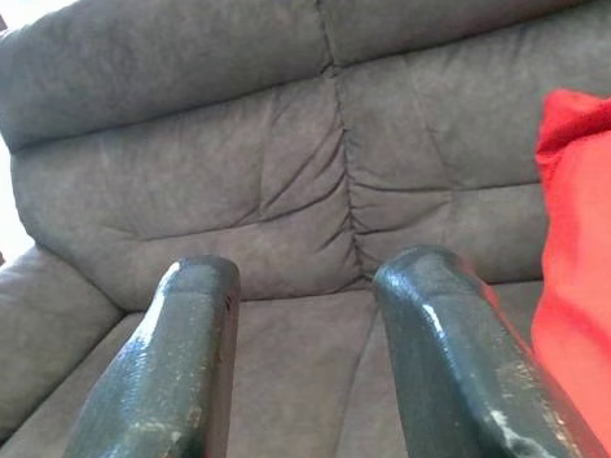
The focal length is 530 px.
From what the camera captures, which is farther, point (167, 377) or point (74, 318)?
point (74, 318)

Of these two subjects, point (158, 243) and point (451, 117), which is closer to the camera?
point (451, 117)

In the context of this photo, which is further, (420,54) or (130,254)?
(130,254)

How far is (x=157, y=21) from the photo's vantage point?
725mm

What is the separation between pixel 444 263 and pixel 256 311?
693mm

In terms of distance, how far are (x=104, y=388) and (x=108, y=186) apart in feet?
2.743

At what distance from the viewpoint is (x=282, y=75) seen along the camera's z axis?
0.736 meters

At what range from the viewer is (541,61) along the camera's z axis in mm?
608

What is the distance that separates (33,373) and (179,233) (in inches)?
11.71

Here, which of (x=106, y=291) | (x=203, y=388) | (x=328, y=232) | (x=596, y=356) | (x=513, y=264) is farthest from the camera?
(x=106, y=291)

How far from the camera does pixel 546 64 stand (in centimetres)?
60.7

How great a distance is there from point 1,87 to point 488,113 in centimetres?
76.2

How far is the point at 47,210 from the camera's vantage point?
2.894ft

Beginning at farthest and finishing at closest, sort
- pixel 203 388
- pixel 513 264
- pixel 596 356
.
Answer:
pixel 513 264
pixel 596 356
pixel 203 388

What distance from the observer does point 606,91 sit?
0.587 meters

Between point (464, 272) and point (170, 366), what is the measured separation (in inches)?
1.97

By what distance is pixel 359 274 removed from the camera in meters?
0.769

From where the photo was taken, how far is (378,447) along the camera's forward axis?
1.638ft

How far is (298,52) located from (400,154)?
194 millimetres

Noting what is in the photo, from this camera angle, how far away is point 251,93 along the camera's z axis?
76.2cm

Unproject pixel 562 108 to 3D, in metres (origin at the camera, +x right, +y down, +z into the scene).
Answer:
(0.275, -0.130, 0.586)

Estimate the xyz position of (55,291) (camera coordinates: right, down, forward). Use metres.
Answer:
(-0.418, 0.104, 0.853)

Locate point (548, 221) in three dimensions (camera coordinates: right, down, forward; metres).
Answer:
(0.280, -0.008, 0.627)
